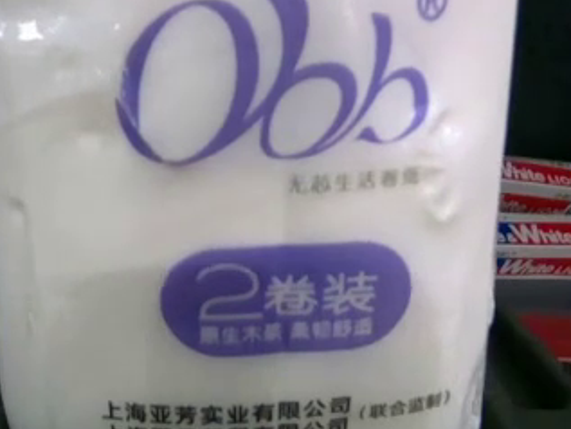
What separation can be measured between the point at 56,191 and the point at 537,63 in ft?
2.390

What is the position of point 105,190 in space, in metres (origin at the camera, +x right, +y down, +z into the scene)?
(-0.020, -0.003, 0.062)

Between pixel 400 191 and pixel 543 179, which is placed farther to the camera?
pixel 543 179

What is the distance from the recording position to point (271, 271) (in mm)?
66

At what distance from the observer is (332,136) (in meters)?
0.065

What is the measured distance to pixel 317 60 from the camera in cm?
6.3

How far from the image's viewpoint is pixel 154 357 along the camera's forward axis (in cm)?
6.7

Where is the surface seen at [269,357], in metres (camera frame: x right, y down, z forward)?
(-0.002, 0.017, 0.069)

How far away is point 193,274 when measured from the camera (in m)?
0.065

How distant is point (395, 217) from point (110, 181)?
3.2cm

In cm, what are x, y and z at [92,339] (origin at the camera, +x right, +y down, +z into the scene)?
(-2.3, 1.5, 6.6)

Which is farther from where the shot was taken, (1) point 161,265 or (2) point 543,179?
(2) point 543,179

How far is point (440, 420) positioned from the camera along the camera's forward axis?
0.256 ft

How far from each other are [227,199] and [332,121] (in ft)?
0.045

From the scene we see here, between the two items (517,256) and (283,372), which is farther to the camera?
(517,256)

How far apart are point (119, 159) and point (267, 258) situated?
20 millimetres

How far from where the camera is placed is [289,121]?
0.064 m

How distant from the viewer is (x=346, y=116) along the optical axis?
2.56 inches

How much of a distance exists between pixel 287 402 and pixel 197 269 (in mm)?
20

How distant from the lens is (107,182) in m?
0.062
